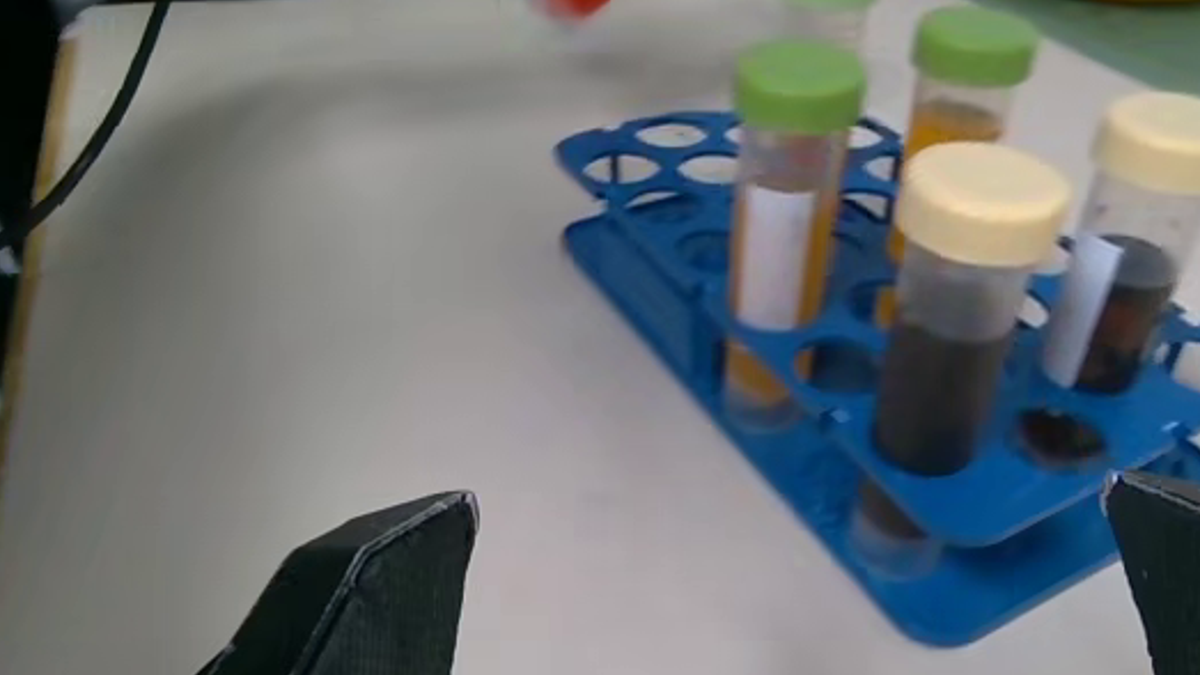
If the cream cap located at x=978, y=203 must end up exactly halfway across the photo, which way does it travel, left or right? left
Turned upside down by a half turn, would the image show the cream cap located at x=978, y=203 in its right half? no
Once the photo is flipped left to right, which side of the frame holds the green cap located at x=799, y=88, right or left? left
